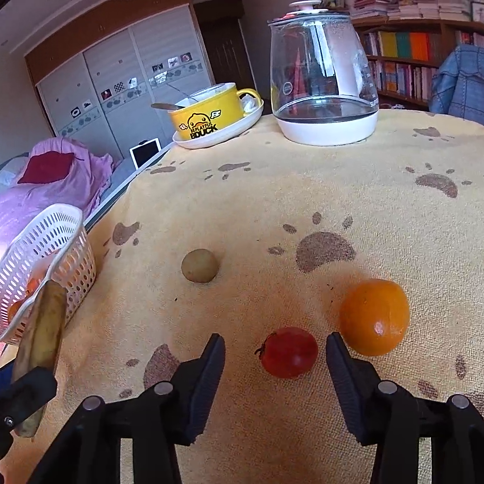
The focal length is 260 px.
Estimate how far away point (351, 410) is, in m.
0.077
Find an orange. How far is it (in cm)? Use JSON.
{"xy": [375, 310], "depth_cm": 11.6}
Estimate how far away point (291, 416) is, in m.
0.120
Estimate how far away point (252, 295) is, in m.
0.177
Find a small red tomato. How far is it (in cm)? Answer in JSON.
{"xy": [288, 352], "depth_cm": 12.2}
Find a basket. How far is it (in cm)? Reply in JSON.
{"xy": [57, 227], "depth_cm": 24.2}
